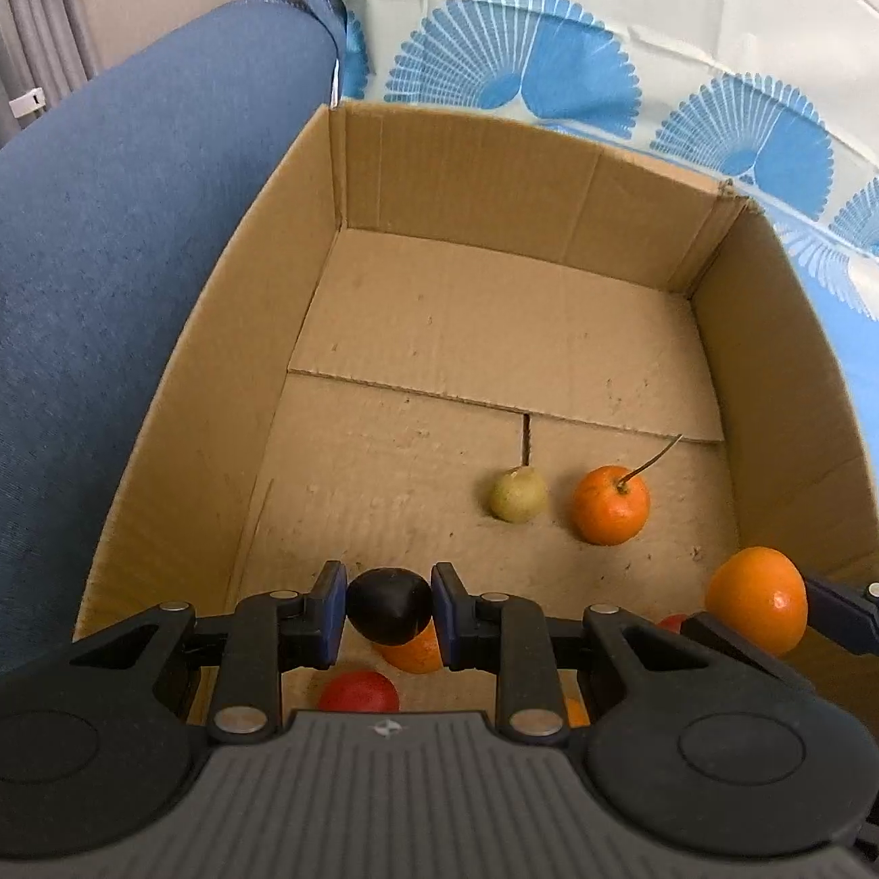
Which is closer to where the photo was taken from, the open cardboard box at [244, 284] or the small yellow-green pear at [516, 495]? the open cardboard box
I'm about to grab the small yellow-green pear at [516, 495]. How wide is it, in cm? 3.0 centimeters
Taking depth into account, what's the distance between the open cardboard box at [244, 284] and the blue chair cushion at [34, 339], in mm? 89 millimeters
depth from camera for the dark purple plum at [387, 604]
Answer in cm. 13.1 centimeters
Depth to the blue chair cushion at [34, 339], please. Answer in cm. 14.8 centimeters
